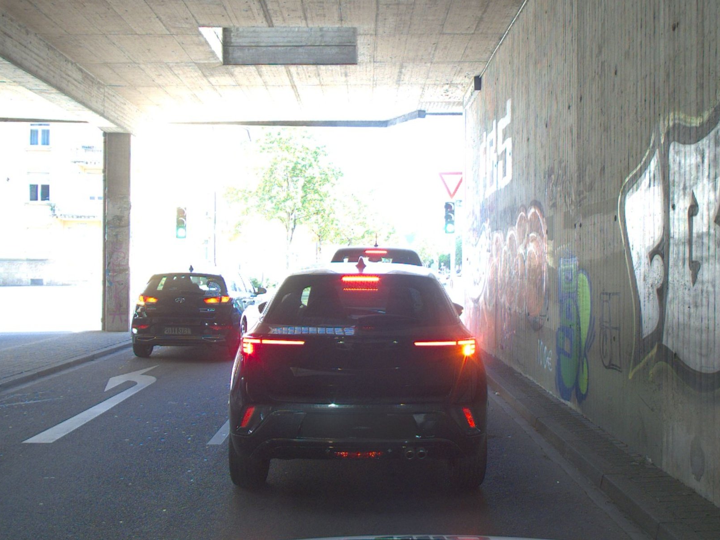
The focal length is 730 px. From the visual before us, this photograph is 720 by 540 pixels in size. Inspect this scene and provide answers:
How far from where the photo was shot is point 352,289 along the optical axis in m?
5.07

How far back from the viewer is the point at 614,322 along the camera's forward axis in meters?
6.38

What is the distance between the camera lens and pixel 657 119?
17.7ft

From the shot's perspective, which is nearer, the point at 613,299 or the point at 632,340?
the point at 632,340

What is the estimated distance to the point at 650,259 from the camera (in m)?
5.62

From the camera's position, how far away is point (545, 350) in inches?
347

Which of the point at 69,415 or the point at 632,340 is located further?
the point at 69,415

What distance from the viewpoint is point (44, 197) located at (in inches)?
2035

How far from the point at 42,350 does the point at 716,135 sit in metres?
10.9

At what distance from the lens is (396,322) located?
465 cm

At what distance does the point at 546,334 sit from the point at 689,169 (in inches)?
161

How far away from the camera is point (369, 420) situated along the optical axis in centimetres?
443

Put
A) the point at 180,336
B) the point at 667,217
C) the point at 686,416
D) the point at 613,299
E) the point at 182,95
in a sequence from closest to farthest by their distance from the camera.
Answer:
1. the point at 686,416
2. the point at 667,217
3. the point at 613,299
4. the point at 180,336
5. the point at 182,95

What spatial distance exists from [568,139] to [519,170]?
98.2 inches

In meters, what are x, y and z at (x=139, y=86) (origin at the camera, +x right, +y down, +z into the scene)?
(-4.18, -3.33, 14.00)

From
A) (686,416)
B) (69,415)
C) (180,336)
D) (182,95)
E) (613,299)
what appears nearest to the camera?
(686,416)

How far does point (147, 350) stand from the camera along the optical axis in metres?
11.9

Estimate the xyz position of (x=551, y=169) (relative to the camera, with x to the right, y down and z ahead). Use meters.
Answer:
(2.28, -1.14, 8.54)

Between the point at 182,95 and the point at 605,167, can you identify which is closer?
the point at 605,167

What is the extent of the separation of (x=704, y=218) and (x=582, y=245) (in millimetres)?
2636

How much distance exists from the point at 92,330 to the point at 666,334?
14.4m

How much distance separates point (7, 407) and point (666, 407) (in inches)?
260

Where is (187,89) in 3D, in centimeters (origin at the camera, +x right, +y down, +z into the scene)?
(-336, -335, 1433)
